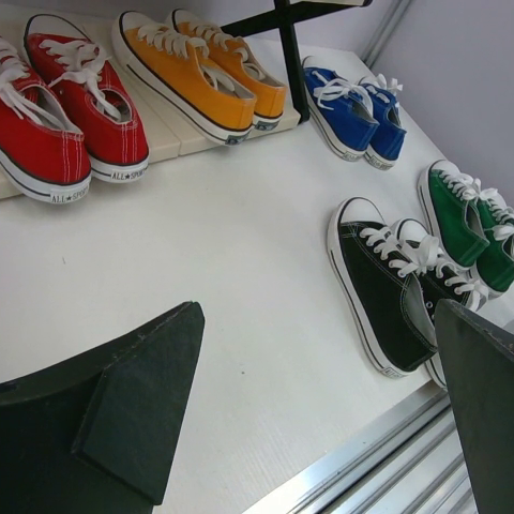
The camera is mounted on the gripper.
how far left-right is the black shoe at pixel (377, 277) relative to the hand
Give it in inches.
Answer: I'd say 2.8 in to the right.
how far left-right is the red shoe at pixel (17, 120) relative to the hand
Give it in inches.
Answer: I'd say 10.6 in to the left.
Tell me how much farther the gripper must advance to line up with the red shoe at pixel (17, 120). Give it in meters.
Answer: 0.249 m along the approach axis.
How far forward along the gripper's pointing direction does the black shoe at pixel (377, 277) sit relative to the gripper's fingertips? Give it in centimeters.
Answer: Still 22.4 cm.
